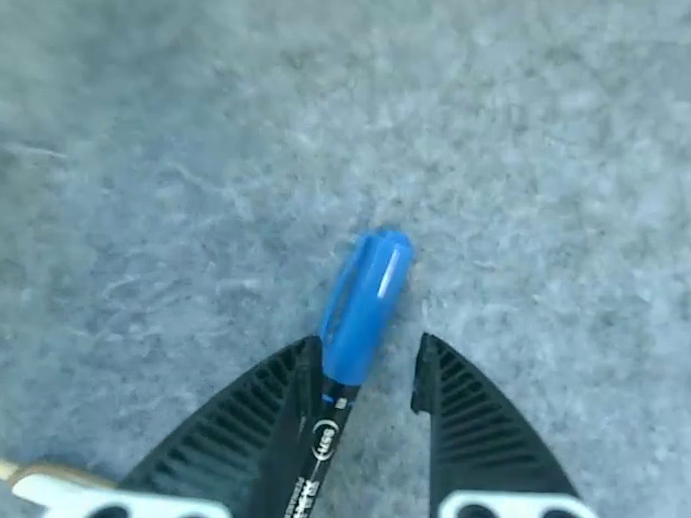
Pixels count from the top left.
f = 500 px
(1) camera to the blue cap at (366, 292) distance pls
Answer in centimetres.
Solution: 12.9 centimetres
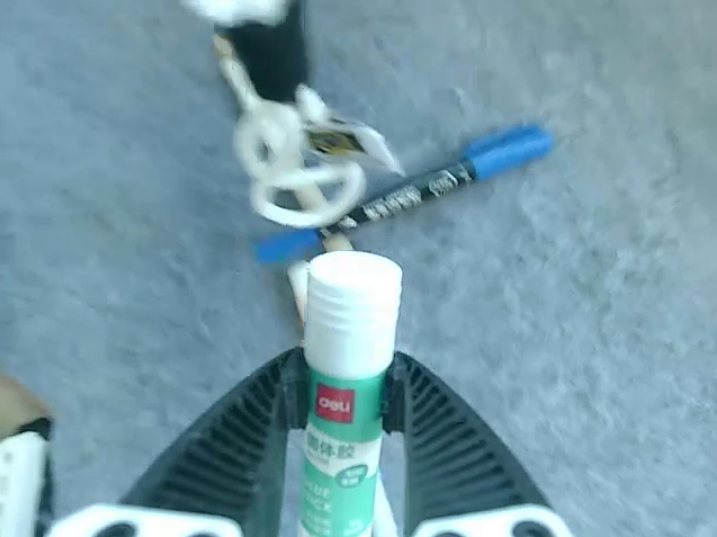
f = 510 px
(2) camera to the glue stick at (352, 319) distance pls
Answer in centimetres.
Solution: 10.9 centimetres
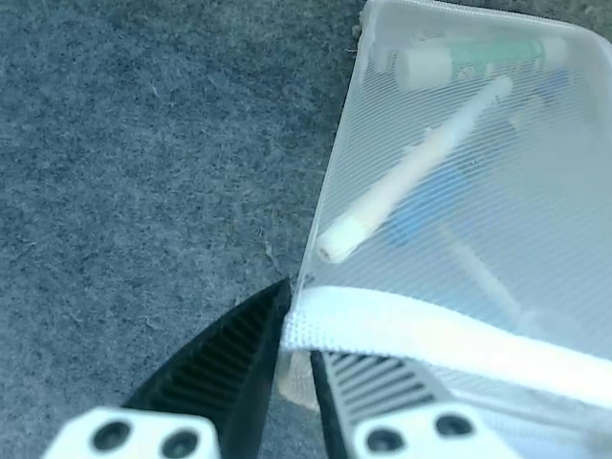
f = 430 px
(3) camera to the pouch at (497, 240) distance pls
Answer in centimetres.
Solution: 19.9 centimetres
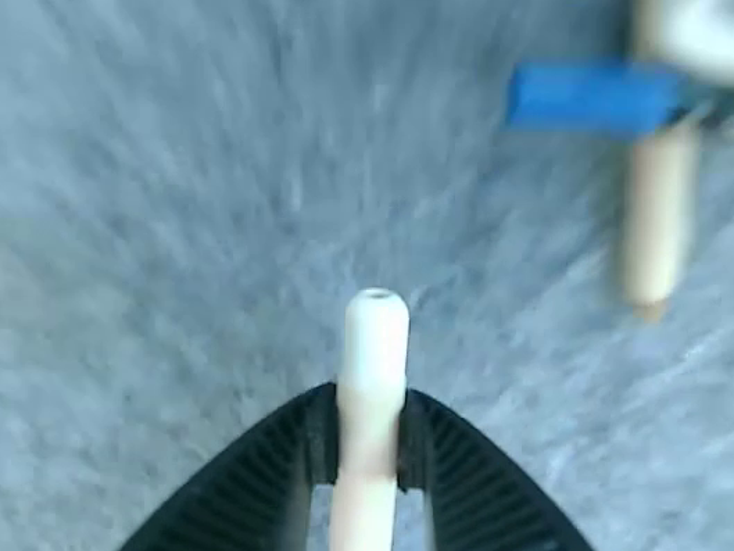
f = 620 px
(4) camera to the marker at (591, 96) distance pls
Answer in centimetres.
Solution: 10.8 centimetres
